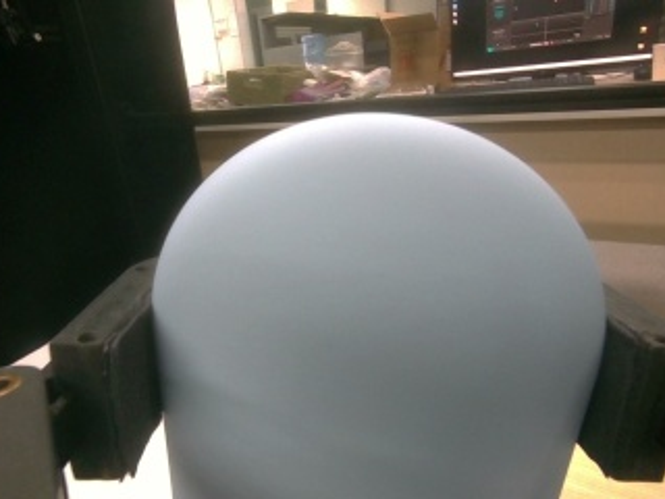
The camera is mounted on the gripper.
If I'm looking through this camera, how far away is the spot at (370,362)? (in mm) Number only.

66

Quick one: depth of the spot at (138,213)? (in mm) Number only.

1319

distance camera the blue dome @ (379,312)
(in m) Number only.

0.066

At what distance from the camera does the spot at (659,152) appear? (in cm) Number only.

124.6

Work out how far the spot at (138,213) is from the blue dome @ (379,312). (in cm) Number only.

138.9

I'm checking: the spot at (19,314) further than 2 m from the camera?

No.

